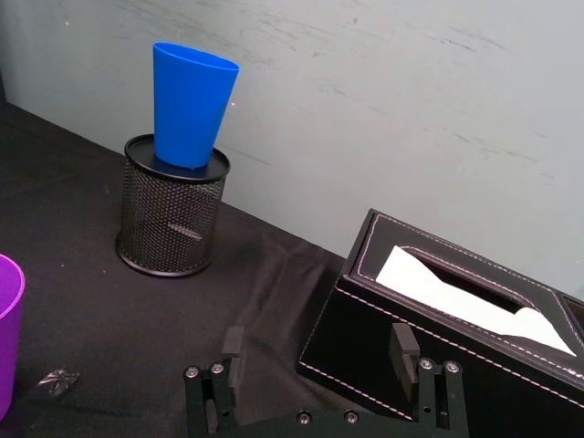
Q: Tell me the width of the blue cup in the real world. A rough figure will do. Don't use digits.
A: five centimetres
Q: Guess how far the blue cup is from the lens. A rough figure will do. Don't use digits.
A: twenty-four centimetres
Q: longest dimension the blue cup
A rough figure will do. Don't use digits.
A: nine centimetres
